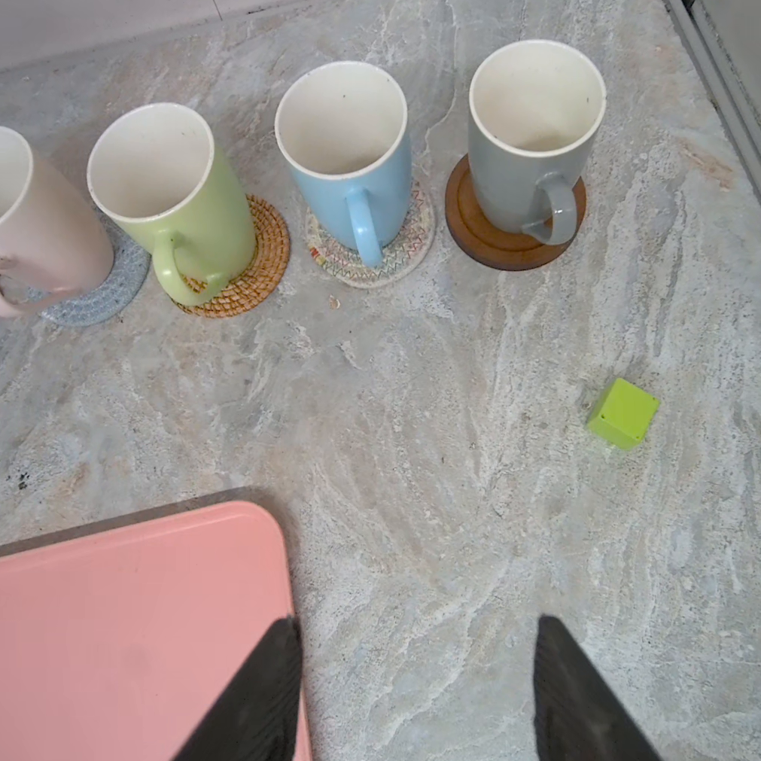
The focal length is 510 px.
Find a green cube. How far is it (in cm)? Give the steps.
Pixel: (624, 410)
Opposite edges: (608, 440), (638, 387)
Apparent size = √((638 - 608)² + (440 - 387)²) = 61 px
Physical size ≈ 3.7 cm
Distance = focal length × physical size / apparent size = 510 × 3.7 / 61 = 30.9 cm
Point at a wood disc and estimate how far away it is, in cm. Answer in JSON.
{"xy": [503, 251], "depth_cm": 38.7}
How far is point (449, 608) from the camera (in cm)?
32.7
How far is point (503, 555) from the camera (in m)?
0.333
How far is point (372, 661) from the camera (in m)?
0.321
